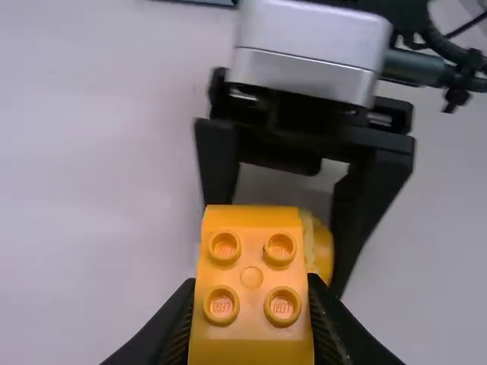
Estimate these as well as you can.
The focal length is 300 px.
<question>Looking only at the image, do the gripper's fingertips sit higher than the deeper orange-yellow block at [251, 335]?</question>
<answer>Yes.</answer>
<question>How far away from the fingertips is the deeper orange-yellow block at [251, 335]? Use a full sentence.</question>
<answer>The straight-line distance between the gripper tips and the deeper orange-yellow block at [251, 335] is 16 mm.</answer>
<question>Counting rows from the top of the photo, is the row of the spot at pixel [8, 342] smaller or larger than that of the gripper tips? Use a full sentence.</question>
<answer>The row number is larger for the spot at pixel [8, 342].</answer>
